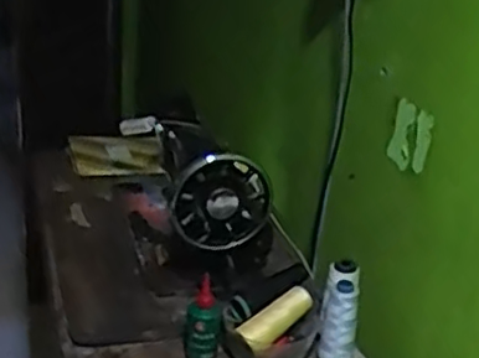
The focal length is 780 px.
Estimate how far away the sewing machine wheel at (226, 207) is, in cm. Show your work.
Edges: (169, 202), (270, 202)
Physical size ≈ 13.4 cm
Size in the image = 270 − 169 = 101 px
Distance = focal length × physical size / size in the image = 780 × 13.4 / 101 = 103.5 cm
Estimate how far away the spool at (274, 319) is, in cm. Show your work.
Edges: (245, 342), (311, 295)
Physical size ≈ 10.3 cm
Size in the image = √((311 − 245)² + (342 − 295)²) = 81 px
Distance = focal length × physical size / size in the image = 780 × 10.3 / 81 = 99.2 cm
